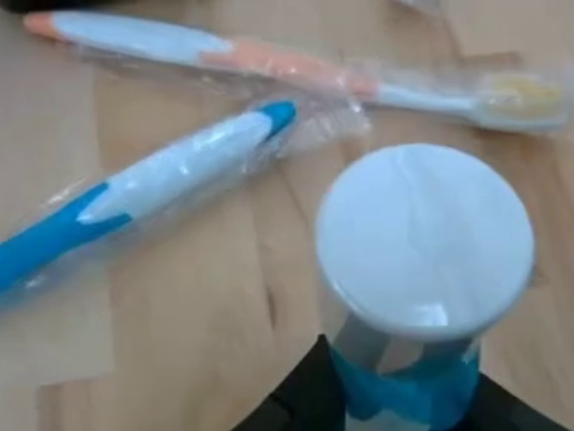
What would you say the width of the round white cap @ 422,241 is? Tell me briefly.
About 0.025 metres.
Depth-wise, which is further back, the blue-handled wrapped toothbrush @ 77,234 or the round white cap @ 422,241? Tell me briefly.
The blue-handled wrapped toothbrush.
